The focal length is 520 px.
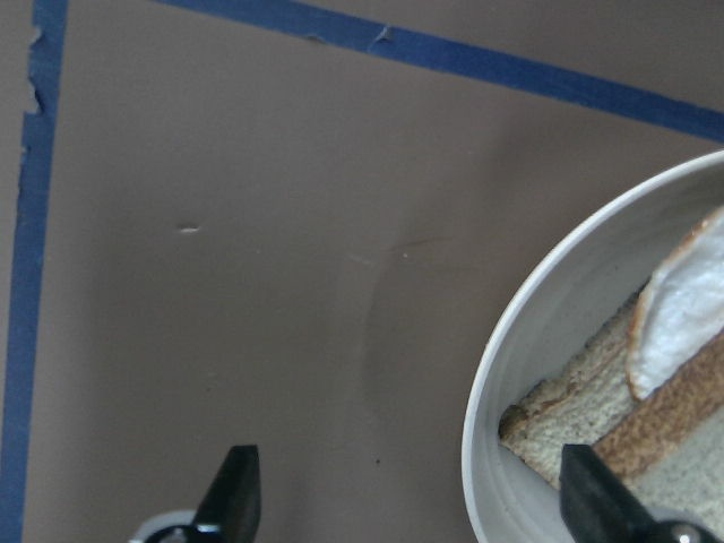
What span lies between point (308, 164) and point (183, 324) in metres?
0.073

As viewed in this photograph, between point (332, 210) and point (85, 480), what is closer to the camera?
point (332, 210)

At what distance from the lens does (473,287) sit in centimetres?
19.3

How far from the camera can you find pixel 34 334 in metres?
0.187

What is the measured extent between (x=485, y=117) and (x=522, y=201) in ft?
0.106

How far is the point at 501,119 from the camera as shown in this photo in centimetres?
17.8

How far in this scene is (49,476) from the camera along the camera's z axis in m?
0.203

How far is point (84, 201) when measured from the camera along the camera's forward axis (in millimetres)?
176

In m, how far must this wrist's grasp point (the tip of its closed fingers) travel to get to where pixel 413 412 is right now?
0.046

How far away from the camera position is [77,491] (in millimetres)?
205

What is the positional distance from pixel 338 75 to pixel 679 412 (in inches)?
5.80

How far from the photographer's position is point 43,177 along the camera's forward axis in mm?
173

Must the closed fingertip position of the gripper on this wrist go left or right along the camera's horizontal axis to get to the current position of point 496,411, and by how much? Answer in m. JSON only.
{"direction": "right", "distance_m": 0.034}

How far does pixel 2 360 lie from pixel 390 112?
6.46 inches

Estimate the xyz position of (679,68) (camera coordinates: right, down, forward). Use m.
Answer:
(0.107, -0.070, 0.177)

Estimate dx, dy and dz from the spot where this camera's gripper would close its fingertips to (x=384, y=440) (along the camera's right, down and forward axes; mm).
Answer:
(-5, 9, 48)

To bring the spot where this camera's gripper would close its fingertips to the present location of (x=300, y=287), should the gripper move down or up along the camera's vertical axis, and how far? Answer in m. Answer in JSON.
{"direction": "up", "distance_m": 0.052}

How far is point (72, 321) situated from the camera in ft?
0.612

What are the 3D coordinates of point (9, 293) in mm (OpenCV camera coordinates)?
(-124, 7, 183)

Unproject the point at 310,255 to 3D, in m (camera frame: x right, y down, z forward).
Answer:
(-0.019, -0.007, 0.186)

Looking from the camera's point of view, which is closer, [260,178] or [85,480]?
[260,178]

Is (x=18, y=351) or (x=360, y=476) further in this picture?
(x=360, y=476)

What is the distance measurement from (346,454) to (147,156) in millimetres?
133

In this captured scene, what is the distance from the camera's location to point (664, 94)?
0.179 metres

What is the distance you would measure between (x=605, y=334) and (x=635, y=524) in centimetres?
9.0
